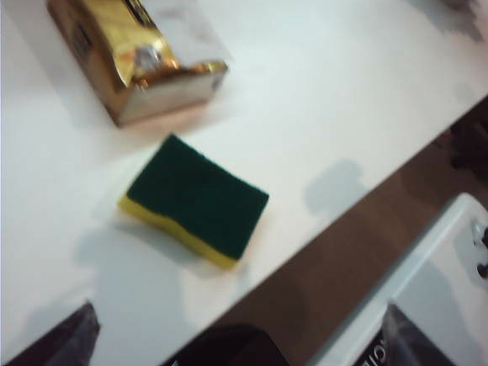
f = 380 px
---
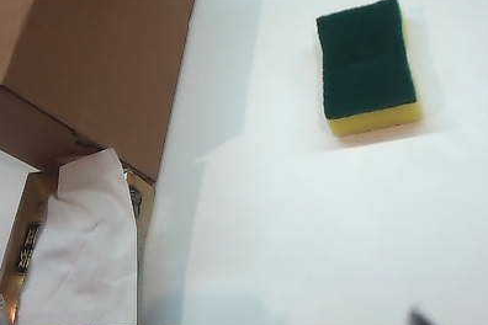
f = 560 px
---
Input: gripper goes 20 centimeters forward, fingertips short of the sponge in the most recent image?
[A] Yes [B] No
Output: A
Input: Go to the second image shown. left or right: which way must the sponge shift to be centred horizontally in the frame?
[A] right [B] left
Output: B
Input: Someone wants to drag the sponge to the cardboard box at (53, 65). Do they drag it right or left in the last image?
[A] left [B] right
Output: A
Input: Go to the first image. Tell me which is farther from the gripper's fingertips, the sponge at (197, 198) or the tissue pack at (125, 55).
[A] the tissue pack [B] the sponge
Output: A
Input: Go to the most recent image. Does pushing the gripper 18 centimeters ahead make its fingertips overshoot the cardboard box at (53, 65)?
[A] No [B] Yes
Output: A
